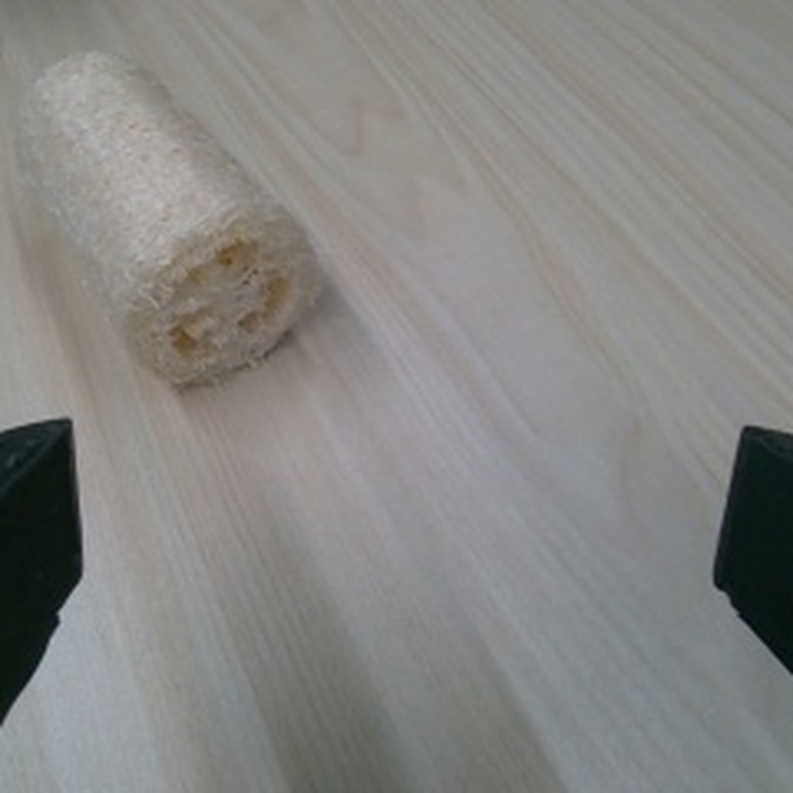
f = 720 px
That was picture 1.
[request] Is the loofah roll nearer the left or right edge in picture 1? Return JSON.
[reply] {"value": "left"}
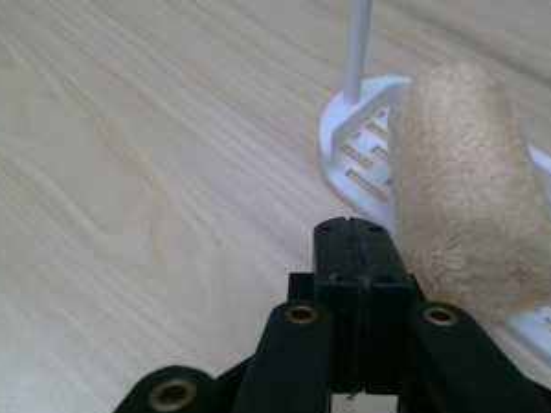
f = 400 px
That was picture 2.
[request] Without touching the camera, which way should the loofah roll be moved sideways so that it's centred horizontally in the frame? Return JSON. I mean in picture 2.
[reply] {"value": "left"}
